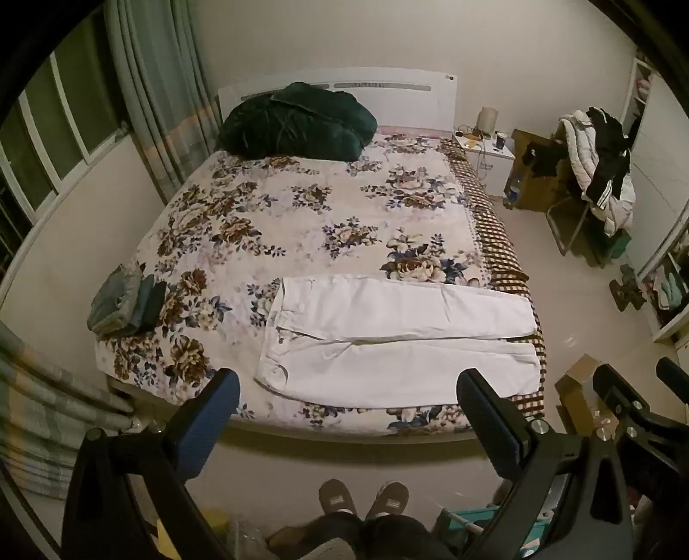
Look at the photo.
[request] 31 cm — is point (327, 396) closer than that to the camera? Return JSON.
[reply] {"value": false}
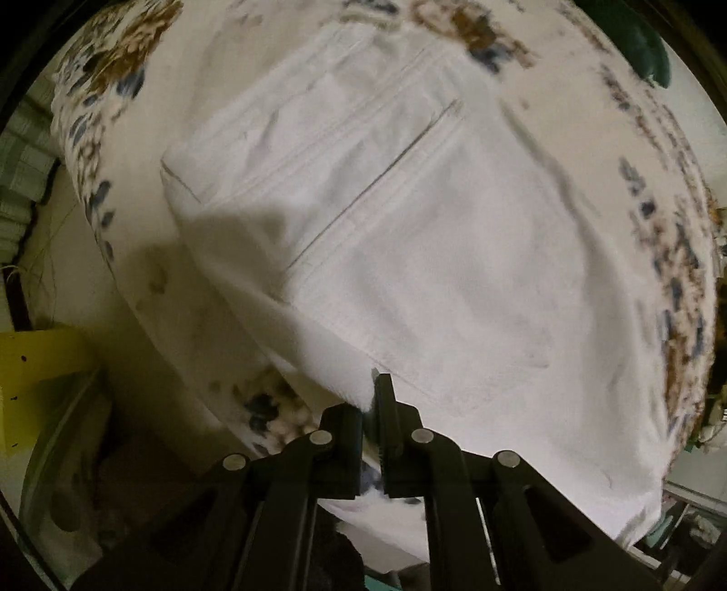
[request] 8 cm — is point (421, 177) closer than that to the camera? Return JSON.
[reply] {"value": false}
